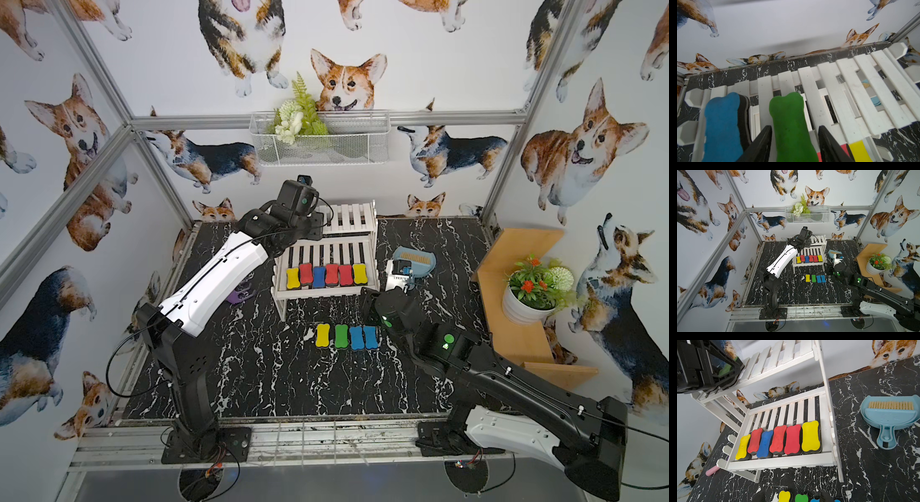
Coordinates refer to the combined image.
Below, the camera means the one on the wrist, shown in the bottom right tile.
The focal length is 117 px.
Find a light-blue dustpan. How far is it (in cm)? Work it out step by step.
Pixel: (919, 406)
Edge pixels: (869, 395), (906, 428)
Apparent size = √((906 − 869)² + (428 − 395)²) = 50 px
True size ≈ 14.7 cm
Distance from the camera = focal length × true size / apparent size = 117 × 14.7 / 50 = 34.4 cm
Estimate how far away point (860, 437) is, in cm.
35.7
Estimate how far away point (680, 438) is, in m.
0.60
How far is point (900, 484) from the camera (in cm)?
26.4
